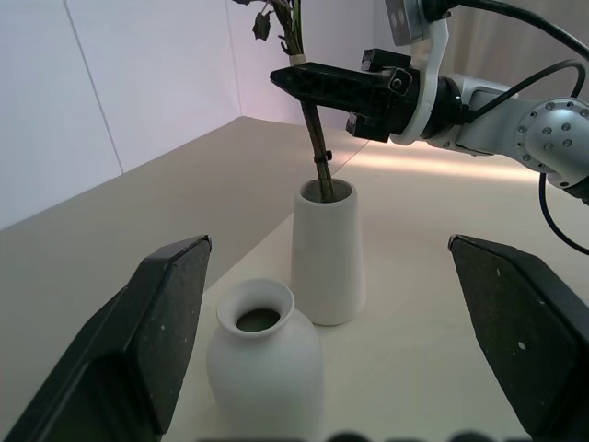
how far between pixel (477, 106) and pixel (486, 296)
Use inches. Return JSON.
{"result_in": 9.5}
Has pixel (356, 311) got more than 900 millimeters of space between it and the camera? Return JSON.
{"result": false}
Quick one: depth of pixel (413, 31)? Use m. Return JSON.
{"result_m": 0.242}
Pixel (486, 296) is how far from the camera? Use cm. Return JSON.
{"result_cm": 8.5}
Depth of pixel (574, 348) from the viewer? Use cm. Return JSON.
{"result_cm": 6.1}
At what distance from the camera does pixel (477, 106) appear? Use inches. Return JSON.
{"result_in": 11.0}
